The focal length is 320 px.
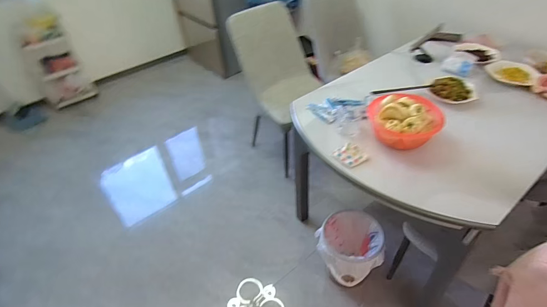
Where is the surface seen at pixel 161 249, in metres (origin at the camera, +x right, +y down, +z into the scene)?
(-0.544, 0.469, 1.577)

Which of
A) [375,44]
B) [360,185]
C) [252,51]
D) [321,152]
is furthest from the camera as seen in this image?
[375,44]

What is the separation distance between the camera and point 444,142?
1.063 metres

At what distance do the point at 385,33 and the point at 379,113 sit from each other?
4.340 ft

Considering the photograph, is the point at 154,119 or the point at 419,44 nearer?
the point at 419,44

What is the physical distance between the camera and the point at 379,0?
2113 mm

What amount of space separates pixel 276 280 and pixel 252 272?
0.119 m

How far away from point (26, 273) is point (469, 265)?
191.5cm

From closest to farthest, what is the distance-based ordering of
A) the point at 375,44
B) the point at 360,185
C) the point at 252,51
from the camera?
the point at 360,185, the point at 252,51, the point at 375,44

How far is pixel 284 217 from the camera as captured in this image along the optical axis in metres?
1.727

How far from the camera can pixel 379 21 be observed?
2.165 metres

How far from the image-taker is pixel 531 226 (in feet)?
3.676

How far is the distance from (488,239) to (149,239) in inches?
58.26

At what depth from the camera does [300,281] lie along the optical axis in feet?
4.911

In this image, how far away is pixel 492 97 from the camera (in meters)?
1.279

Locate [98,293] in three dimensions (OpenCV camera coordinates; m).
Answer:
(-0.783, 0.627, 1.458)

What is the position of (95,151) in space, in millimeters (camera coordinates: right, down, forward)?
(-1106, -11, 2053)

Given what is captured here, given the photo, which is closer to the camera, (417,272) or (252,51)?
(417,272)

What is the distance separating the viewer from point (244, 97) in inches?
105.60

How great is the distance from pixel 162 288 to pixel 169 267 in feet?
0.322

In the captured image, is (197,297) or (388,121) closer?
(388,121)

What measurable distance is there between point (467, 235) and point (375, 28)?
1.711m

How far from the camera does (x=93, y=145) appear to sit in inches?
80.33
